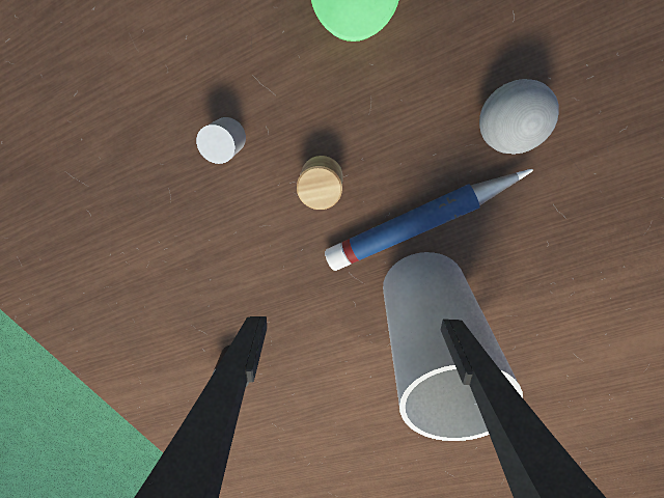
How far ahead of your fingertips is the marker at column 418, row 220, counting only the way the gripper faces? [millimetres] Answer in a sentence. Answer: Counting only the direction the gripper points, the marker at column 418, row 220 is ahead of the jaw tips by 117 millimetres.
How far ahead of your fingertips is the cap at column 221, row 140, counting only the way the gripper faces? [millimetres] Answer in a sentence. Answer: Counting only the direction the gripper points, the cap at column 221, row 140 is ahead of the jaw tips by 112 millimetres.
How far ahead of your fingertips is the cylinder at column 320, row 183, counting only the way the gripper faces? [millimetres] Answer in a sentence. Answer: Counting only the direction the gripper points, the cylinder at column 320, row 183 is ahead of the jaw tips by 110 millimetres.
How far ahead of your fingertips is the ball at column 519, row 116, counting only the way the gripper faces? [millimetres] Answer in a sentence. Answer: Counting only the direction the gripper points, the ball at column 519, row 116 is ahead of the jaw tips by 91 millimetres.
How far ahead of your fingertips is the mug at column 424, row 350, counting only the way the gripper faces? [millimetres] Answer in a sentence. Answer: Counting only the direction the gripper points, the mug at column 424, row 350 is ahead of the jaw tips by 41 millimetres.
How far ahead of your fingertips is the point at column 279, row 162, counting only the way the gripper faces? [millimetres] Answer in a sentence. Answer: Counting only the direction the gripper points, the point at column 279, row 162 is ahead of the jaw tips by 137 millimetres.
